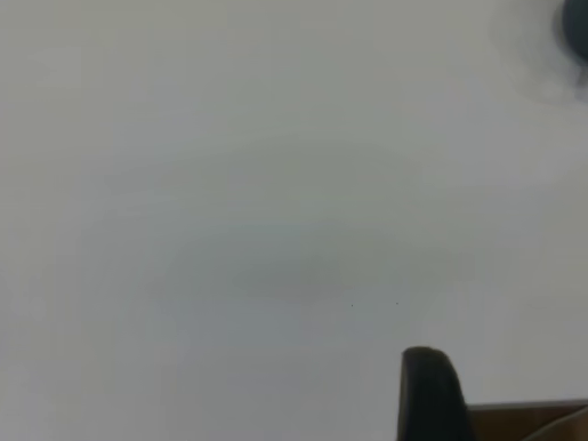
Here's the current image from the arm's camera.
The spot at pixel (x=344, y=78) lies at roughly 57 cm from the camera.
The estimated distance from the spot at pixel (x=408, y=321) to the spot at pixel (x=450, y=144) is 15 cm.
Taking depth into account, the spot at pixel (x=186, y=47) and the spot at pixel (x=344, y=78) are 13 cm apart.
In terms of distance to the camera, between the spot at pixel (x=186, y=47) and the spot at pixel (x=557, y=355) the larger belongs to the spot at pixel (x=186, y=47).
The camera sees the spot at pixel (x=209, y=141) at a depth of 55 cm.
From the spot at pixel (x=209, y=141) to the spot at pixel (x=504, y=185) it is 23 cm.
Seen from the camera, the spot at pixel (x=504, y=185) lies at a depth of 53 cm.
